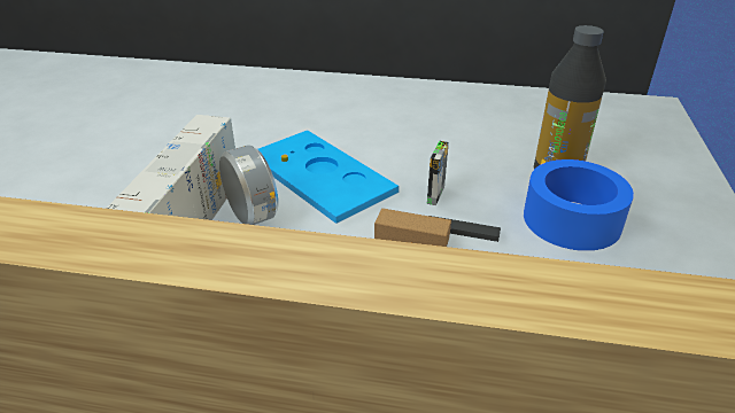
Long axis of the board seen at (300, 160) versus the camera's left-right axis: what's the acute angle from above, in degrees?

49

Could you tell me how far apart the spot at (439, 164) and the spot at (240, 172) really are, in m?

0.216

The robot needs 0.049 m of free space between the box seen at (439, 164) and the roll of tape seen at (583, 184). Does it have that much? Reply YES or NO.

YES

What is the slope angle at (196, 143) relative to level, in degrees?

0

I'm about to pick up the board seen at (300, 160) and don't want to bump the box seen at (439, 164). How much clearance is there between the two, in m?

0.038

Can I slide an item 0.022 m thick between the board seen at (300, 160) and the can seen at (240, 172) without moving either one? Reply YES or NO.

YES

